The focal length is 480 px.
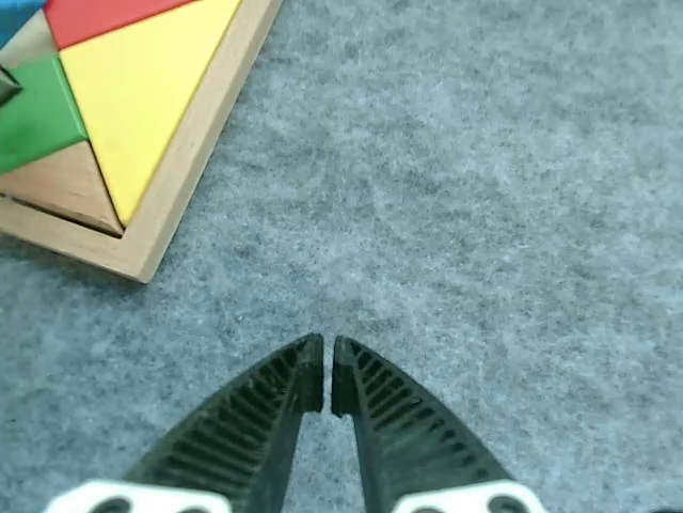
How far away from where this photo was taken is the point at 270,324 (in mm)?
146

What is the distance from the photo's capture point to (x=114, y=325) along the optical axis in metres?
0.15

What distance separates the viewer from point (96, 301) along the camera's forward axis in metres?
0.15

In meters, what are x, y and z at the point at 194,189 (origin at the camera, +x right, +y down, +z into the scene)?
(-0.052, -0.022, 0.158)

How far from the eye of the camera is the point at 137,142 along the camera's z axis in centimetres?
15.1

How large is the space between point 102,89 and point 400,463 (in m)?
0.15

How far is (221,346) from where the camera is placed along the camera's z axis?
144mm

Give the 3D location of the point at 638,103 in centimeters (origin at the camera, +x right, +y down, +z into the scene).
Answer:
(9.7, -5.3, 16.5)

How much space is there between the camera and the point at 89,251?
14.3cm

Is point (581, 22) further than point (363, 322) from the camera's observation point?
Yes

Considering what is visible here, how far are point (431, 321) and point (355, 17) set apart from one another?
11.3 cm

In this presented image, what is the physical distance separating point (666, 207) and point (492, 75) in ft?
0.23

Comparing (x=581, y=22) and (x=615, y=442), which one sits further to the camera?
(x=581, y=22)

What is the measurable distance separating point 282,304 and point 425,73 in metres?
0.09

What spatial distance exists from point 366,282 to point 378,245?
0.042 feet

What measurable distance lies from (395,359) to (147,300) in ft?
0.26

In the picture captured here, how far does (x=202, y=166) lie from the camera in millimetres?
156

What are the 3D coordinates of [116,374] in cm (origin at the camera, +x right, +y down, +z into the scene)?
(-7.0, 3.4, 14.2)

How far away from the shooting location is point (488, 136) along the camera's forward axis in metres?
0.16

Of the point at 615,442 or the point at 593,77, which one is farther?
the point at 593,77

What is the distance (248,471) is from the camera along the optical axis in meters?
0.08
